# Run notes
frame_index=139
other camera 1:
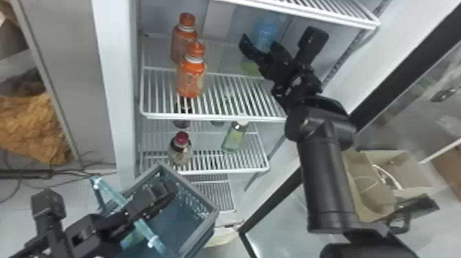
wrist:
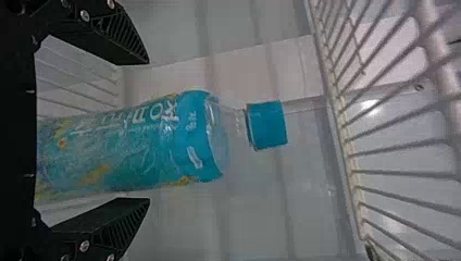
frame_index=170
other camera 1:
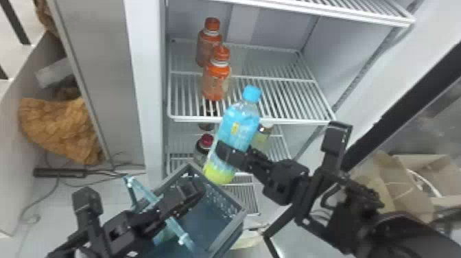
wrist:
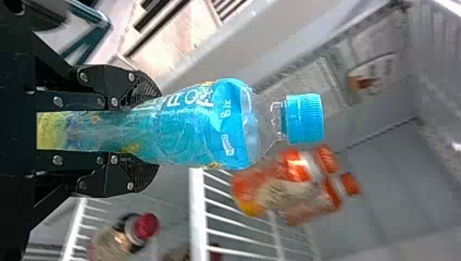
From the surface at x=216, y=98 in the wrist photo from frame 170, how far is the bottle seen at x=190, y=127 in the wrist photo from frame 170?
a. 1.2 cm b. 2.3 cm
b
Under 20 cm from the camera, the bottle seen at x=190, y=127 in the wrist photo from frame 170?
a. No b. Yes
b
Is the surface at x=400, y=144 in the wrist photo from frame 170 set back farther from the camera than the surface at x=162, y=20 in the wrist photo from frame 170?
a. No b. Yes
a
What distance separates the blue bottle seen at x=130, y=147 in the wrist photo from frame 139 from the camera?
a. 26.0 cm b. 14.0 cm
b
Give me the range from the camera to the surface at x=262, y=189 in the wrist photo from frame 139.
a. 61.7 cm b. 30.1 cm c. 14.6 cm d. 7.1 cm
b
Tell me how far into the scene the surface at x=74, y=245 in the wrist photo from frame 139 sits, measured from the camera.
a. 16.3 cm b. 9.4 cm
b
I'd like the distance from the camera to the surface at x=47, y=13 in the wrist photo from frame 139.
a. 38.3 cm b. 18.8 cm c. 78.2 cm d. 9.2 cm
d
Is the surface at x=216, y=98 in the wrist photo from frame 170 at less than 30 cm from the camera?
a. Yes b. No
a
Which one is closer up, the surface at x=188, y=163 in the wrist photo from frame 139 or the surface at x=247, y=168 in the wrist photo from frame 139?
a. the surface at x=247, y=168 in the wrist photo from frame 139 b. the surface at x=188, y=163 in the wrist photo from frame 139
b
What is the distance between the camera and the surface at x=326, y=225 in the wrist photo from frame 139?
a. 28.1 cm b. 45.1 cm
a
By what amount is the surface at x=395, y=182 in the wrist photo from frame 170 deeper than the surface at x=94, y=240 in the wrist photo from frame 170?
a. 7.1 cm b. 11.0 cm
a
